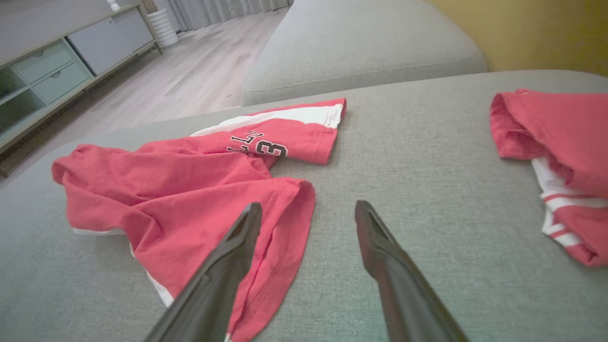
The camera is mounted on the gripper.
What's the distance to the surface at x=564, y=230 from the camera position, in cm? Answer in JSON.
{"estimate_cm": 15.0}
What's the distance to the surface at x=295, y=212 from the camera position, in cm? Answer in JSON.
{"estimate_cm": 20.0}
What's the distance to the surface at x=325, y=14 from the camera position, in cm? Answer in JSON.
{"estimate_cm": 73.7}
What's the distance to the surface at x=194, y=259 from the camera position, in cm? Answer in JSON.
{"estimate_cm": 18.7}
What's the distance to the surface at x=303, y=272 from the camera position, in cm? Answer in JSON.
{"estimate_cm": 17.3}
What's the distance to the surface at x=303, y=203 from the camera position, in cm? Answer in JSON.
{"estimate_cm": 20.4}
